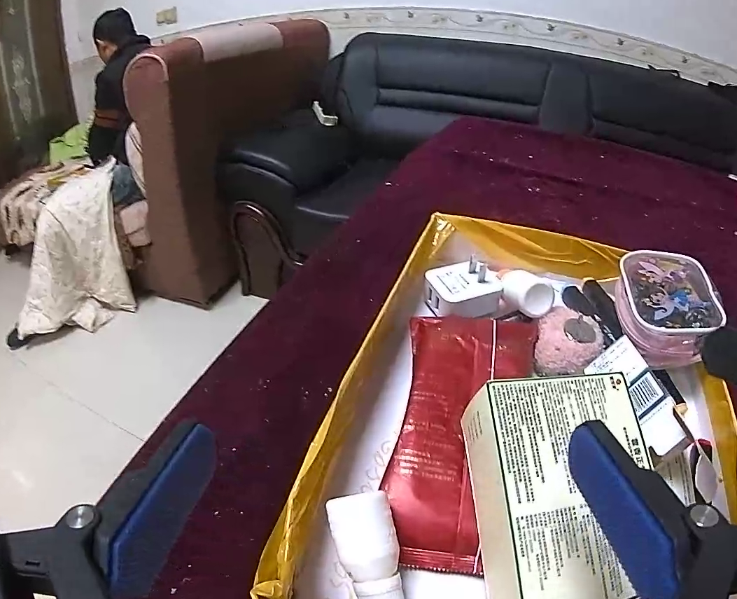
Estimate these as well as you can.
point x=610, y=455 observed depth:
8.4cm.
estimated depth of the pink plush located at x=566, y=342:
25.4cm.
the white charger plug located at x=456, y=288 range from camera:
29.6cm.
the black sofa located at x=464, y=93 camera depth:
144.3cm.
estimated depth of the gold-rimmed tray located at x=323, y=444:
18.4cm.
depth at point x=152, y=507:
7.3cm.
